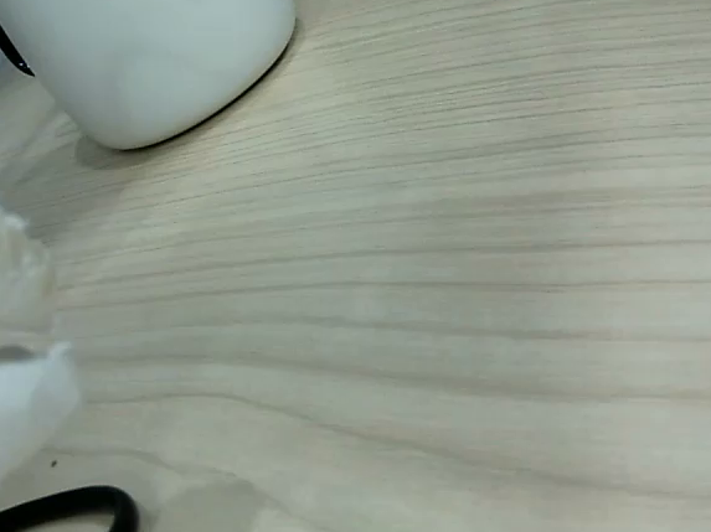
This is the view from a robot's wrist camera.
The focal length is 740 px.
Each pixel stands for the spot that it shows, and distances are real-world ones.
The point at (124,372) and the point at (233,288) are 0.028 metres apart.
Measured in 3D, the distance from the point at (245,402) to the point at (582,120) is 0.079 metres.
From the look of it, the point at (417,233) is 0.128 metres from the camera.
